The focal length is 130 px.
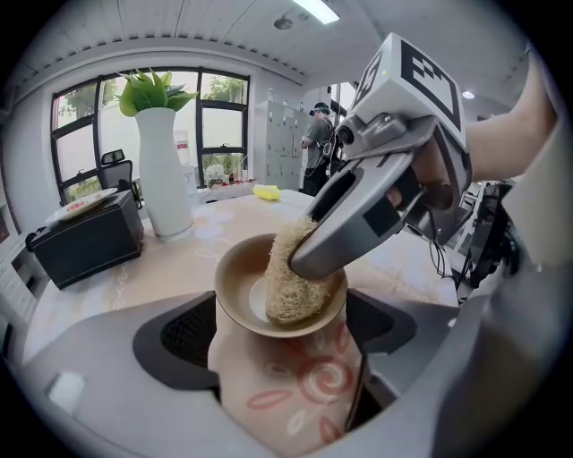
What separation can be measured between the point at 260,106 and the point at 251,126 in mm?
435

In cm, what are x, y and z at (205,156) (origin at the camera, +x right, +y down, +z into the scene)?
(-138.0, -125.8, 207.4)

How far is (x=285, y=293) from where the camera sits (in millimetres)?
109

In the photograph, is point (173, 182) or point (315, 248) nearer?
point (315, 248)

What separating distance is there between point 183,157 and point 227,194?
0.909 meters

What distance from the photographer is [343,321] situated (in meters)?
0.113

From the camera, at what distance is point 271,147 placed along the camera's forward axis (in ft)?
6.870

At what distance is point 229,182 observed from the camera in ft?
7.740

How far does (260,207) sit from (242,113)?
9.312 ft

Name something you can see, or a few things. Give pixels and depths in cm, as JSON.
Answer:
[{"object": "bowl", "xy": [235, 281], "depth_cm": 12.9}]

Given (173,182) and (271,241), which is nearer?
(271,241)

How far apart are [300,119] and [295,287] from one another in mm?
2987

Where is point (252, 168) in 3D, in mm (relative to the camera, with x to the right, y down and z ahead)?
(-603, -1141, 2523)

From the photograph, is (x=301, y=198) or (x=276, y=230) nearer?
(x=276, y=230)

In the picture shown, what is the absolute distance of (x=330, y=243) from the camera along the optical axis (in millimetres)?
91

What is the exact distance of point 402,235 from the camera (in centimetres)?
27.9

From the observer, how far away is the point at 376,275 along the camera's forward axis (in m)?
0.167

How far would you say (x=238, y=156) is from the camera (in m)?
2.484
